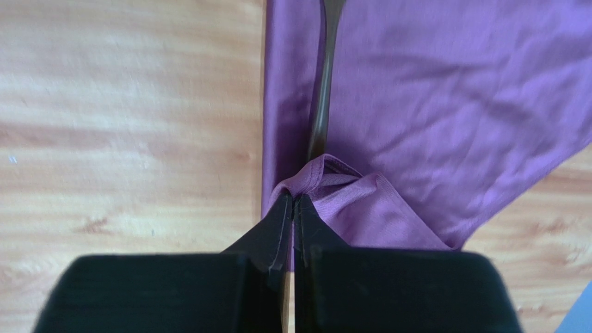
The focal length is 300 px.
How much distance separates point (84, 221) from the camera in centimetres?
19.7

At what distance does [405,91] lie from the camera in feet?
0.663

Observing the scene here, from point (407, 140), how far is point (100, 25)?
0.668 feet

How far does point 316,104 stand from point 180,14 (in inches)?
3.65

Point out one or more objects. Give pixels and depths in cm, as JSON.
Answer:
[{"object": "folded purple napkin", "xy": [431, 104], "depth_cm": 21.0}, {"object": "spoon", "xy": [323, 90], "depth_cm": 19.1}]

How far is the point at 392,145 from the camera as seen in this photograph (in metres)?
0.218

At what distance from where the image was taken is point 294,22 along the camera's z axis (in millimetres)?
170

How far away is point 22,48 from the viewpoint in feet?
0.495

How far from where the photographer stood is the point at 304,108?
19.3 cm

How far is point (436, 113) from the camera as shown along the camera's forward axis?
0.700 ft

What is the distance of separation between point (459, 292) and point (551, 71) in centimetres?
26.4

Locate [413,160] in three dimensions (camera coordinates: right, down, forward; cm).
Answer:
(9.2, -0.4, 22.7)

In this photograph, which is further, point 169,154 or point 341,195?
point 341,195

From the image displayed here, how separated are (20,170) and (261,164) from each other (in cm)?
14.3

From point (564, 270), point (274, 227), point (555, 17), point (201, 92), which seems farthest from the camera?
point (564, 270)

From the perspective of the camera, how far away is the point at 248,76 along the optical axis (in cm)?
17.8

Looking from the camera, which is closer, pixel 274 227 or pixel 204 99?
pixel 274 227

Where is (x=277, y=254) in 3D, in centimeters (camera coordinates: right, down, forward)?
(-0.4, 2.3, 7.6)
